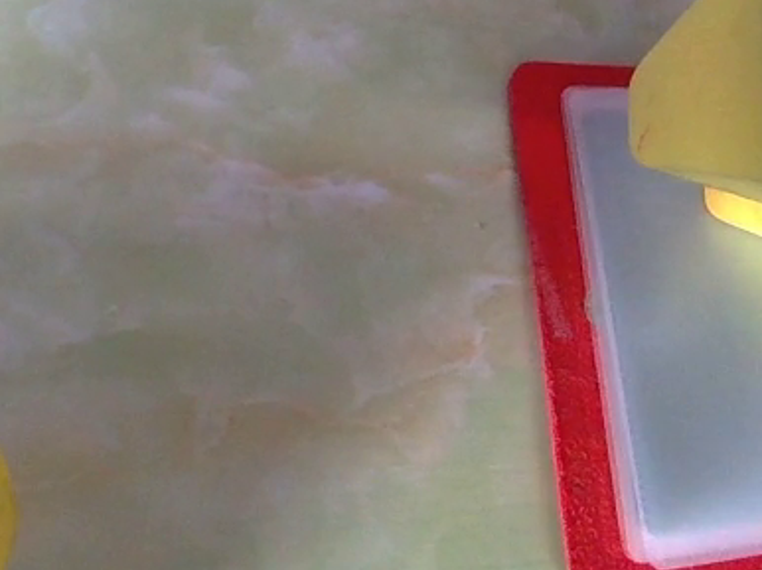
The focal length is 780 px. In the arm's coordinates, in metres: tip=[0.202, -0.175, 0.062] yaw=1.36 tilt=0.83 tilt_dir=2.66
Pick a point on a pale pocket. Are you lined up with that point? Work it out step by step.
Pale pocket: at (703, 377)
Where the gripper would land if lowered vertically: (318, 434)
Offset right in the image ≈ 0.082 m
Offset up in the image ≈ 0.012 m
Image right, in the arm's axes = (cos(yaw), sin(yaw)) = (cos(1.36), sin(1.36)) = (0.209, 0.978)
Image up, in the arm's axes = (-sin(yaw), cos(yaw)) = (-0.978, 0.209)
Move = offset right · image right + offset up · image up = 0.082 · (0.209, 0.978) + 0.012 · (-0.978, 0.209) = (0.005, 0.083) m
Goal = tip + move = (0.202, -0.175) + (0.005, 0.083) = (0.207, -0.092) m
Length of the move = √(0.005² + 0.083²) = 0.083 m
Lined up (within 0.02 m)? 0.083 ≥ 0.02, so no
